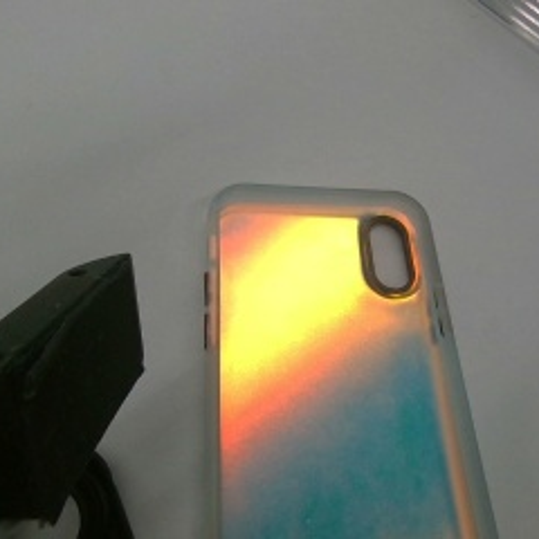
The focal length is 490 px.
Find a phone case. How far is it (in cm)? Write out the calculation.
Position in the image: (324, 371)
Edges: (209, 361), (459, 361)
Size in pixels = 459 - 209 = 250 px
Actual size ≈ 7.9 cm
Distance from the camera = focal length × actual size / size in pixels = 490 × 7.9 / 250 = 15.5 cm
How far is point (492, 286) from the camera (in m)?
0.17
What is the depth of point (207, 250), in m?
0.16
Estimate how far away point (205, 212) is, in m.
0.16
